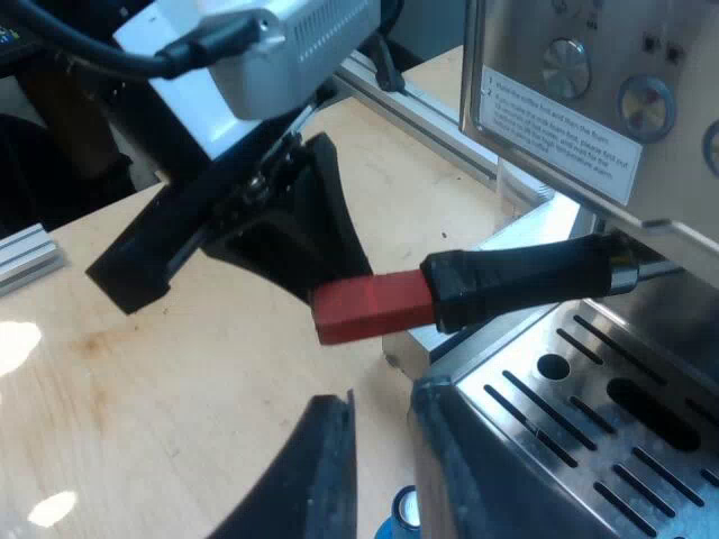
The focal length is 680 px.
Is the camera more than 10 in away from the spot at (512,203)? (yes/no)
yes
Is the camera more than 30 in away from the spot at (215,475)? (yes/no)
no
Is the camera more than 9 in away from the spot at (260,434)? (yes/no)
yes
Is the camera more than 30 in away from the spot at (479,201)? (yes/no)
no
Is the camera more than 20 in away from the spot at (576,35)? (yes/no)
no
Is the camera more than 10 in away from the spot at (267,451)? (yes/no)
yes
